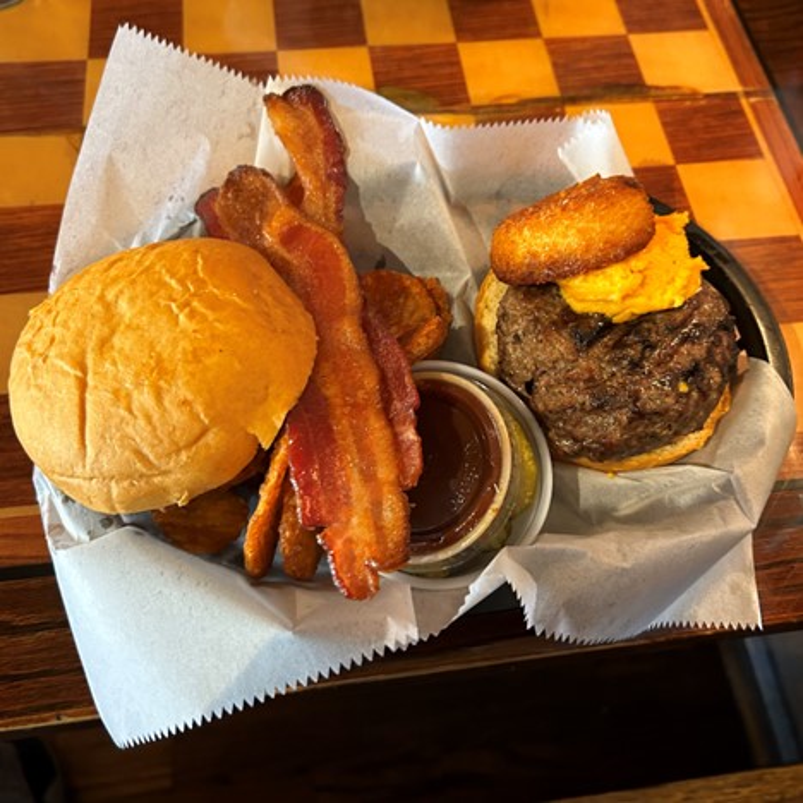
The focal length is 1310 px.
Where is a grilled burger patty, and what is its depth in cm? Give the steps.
Position in the image: (615, 369)
Edge pixels: (500, 364), (731, 376)
Size in pixels = sqrt((731 - 500)**2 + (376 - 364)**2) = 231 px
Physical size ~ 9.1 cm
Depth = focal length * physical size / size in pixels = 1310 * 9.1 / 231 = 51.6 cm
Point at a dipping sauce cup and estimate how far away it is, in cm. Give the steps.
Position in the image: (474, 472)
Edge pixels: (469, 579), (477, 369)
Size in pixels = sqrt((477 - 469)**2 + (579 - 369)**2) = 210 px
Physical size ~ 8.3 cm
Depth = focal length * physical size / size in pixels = 1310 * 8.3 / 210 = 51.8 cm
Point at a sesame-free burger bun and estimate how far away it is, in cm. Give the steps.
Position in the image: (160, 373)
Edge pixels: (26, 448), (294, 294)
Size in pixels = sqrt((294 - 26)**2 + (448 - 294)**2) = 309 px
Physical size ~ 11.0 cm
Depth = focal length * physical size / size in pixels = 1310 * 11.0 / 309 = 46.6 cm
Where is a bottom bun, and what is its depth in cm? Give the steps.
Position in the image: (666, 450)
Edge pixels: (575, 464), (730, 407)
Size in pixels = sqrt((730 - 575)**2 + (464 - 407)**2) = 165 px
Physical size ~ 6.6 cm
Depth = focal length * physical size / size in pixels = 1310 * 6.6 / 165 = 52.4 cm
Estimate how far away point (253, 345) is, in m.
0.465
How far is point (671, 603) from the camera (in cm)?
51.1
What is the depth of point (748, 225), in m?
0.620
